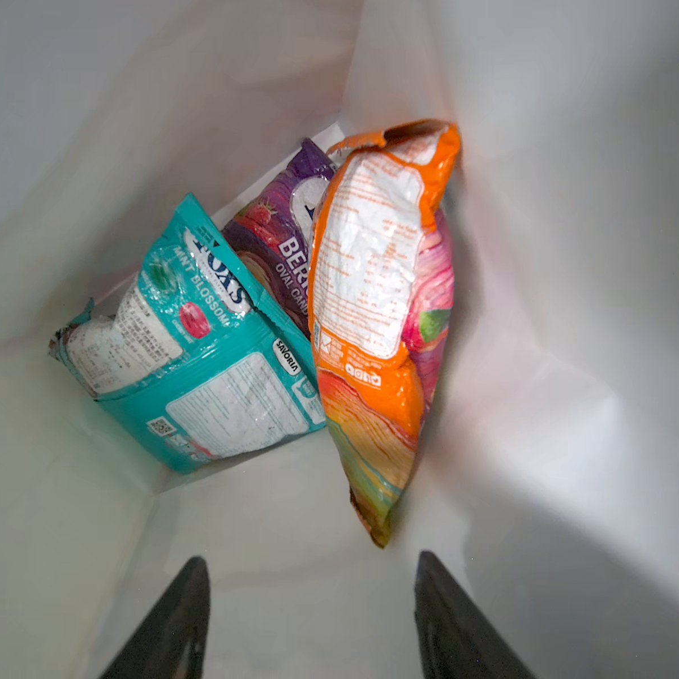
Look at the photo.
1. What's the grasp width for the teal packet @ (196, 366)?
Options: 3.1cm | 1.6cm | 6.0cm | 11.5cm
11.5cm
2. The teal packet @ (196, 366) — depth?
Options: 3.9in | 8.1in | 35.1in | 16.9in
8.1in
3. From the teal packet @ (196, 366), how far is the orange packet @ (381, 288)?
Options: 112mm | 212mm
112mm
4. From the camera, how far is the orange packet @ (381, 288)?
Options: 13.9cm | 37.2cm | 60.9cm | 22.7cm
13.9cm
